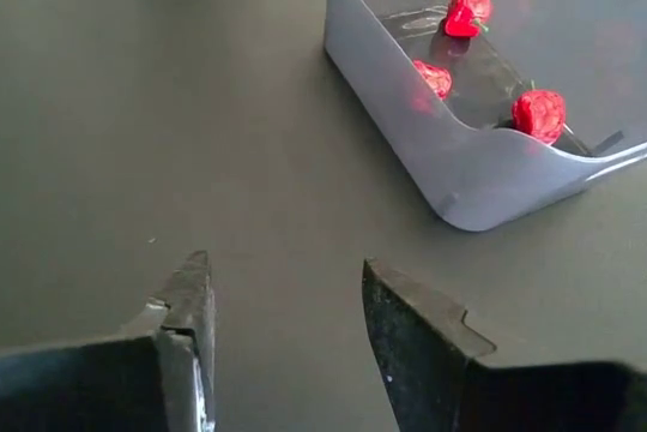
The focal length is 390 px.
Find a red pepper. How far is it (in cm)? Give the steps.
Position in the image: (538, 109)
Endpoints: (517, 100), (563, 124)
Size in the image = √((563 − 517)² + (124 − 100)²) = 52 px
Real size ≈ 3.0 cm
Depth = focal length × real size / size in the image = 390 × 3.0 / 52 = 22.5 cm
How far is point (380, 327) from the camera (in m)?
0.089
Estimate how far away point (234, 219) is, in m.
0.215
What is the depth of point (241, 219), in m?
0.215
